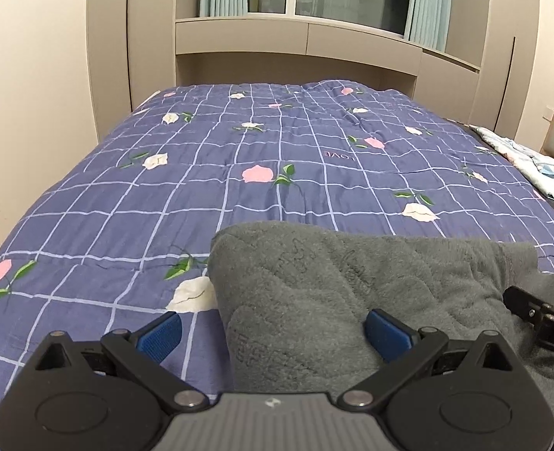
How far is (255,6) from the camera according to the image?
164.7 cm

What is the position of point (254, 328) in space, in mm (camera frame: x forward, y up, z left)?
(127, -48, 10)

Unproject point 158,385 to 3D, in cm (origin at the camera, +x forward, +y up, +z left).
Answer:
(6.1, -4.1, 3.1)

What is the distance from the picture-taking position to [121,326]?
18.5cm

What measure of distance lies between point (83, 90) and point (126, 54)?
1.048 feet

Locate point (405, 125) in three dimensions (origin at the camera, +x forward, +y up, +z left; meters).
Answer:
(0.682, 0.272, -0.341)

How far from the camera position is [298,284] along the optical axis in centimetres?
14.2

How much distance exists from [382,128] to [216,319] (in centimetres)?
61.0

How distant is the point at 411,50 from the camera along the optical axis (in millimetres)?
1306

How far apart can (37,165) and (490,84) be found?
2655 mm

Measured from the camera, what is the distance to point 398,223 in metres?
0.324

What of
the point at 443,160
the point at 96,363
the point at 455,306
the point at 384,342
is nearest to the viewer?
the point at 96,363

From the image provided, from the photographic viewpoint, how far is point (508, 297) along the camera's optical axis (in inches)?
6.09

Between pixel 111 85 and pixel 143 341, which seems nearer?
pixel 143 341

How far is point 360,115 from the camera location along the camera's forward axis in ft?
2.320

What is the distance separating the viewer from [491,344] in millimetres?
73

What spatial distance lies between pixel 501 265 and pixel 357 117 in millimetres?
613

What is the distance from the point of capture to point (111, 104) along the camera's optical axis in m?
1.390

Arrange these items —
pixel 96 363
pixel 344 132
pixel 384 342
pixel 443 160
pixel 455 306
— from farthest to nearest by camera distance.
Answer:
1. pixel 344 132
2. pixel 443 160
3. pixel 455 306
4. pixel 384 342
5. pixel 96 363

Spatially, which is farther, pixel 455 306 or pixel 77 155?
pixel 77 155

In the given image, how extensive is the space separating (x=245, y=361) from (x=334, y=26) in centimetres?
162.8

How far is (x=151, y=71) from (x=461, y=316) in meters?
1.687

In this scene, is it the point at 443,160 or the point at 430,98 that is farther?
the point at 430,98
